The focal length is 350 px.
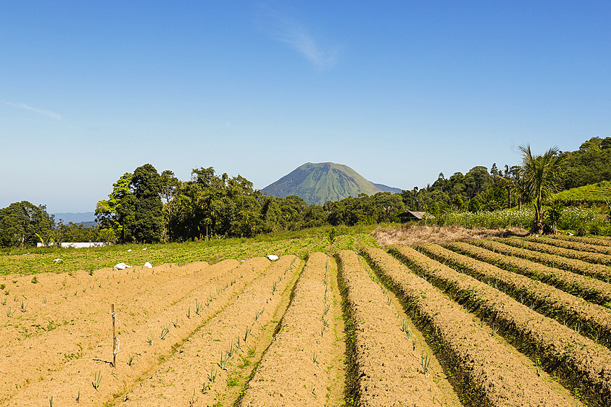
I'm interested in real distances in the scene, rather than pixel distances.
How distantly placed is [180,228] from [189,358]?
43.8 meters

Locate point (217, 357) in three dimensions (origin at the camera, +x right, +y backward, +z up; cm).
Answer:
(-195, -775, -344)

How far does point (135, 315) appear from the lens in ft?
36.0

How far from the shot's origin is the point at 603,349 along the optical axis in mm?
6816

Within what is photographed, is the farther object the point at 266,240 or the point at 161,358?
the point at 266,240

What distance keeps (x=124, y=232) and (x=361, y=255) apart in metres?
35.1

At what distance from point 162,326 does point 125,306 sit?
2694 mm

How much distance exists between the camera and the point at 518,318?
8.76m

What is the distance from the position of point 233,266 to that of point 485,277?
13513mm

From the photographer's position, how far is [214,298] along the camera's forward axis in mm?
12490

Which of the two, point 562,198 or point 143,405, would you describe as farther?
point 562,198

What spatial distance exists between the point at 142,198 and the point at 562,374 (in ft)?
161

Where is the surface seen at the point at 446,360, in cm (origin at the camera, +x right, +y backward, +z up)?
(320, -759, -355)

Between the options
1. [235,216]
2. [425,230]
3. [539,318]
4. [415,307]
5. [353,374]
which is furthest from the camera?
[235,216]

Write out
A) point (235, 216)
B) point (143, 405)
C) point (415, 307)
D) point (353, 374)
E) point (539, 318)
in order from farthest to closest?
point (235, 216) > point (415, 307) > point (539, 318) > point (353, 374) > point (143, 405)

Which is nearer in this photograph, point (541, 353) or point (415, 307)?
point (541, 353)

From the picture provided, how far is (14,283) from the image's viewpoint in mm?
15090

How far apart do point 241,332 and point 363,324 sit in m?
3.30

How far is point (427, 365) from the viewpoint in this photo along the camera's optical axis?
7103 mm

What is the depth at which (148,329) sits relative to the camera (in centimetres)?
935

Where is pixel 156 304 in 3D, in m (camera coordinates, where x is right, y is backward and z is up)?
(-5.06, -12.01, -3.47)

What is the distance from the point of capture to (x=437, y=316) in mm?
9526

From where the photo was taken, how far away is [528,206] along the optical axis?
39142 mm
